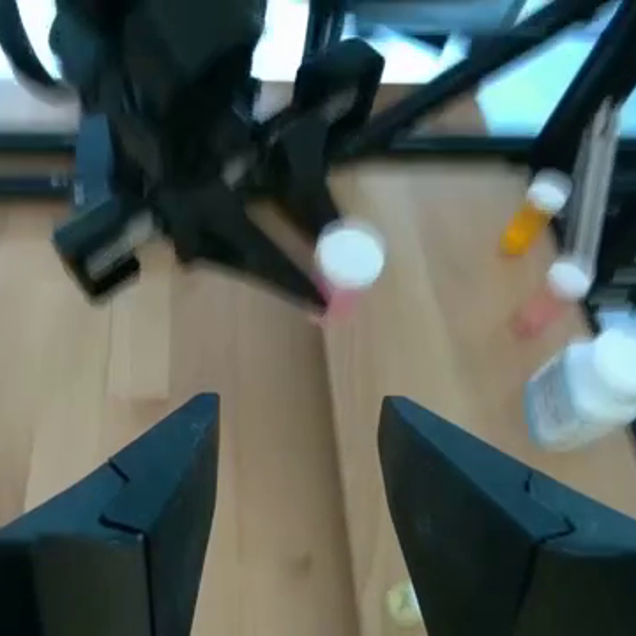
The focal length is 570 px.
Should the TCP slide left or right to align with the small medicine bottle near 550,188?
right
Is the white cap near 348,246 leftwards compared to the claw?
No
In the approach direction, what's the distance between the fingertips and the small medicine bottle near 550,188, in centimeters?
31.7
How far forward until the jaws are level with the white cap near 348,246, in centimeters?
13.9
